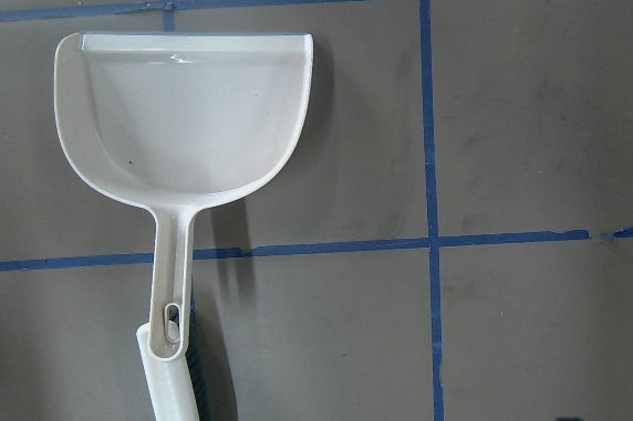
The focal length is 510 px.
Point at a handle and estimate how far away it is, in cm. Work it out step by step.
Pixel: (168, 340)
Endpoints: (169, 359), (173, 212)
Apparent span = sqrt((173 - 169)^2 + (359 - 212)^2) = 147 px
Real span ≈ 12.3 cm
Depth = focal length * real span / apparent span = 510 * 12.3 / 147 = 42.7 cm
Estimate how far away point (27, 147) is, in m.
0.490
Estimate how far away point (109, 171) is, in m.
0.489
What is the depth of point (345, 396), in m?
0.517
